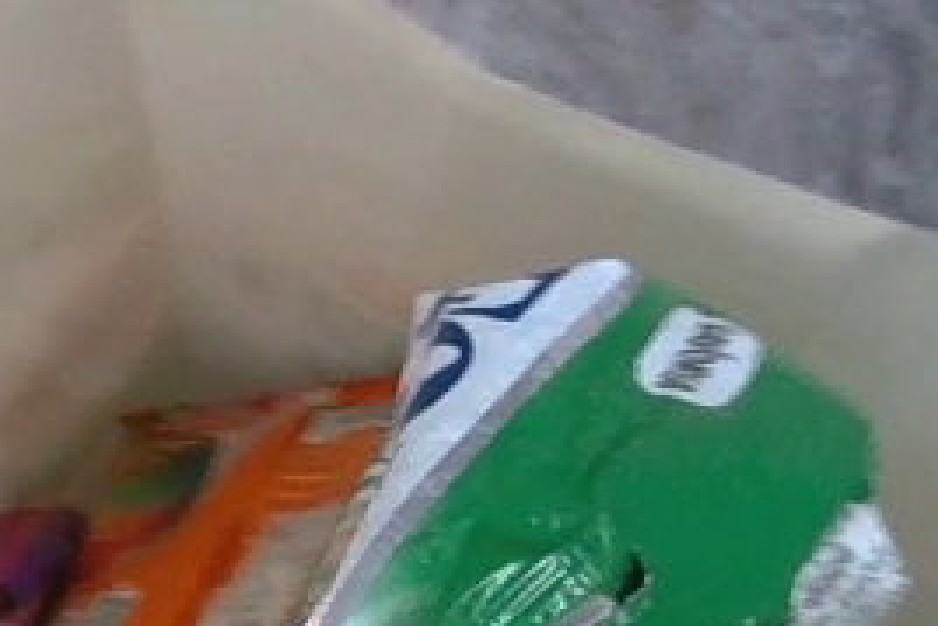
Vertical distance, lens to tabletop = 39.7cm
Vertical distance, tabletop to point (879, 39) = 0.0cm
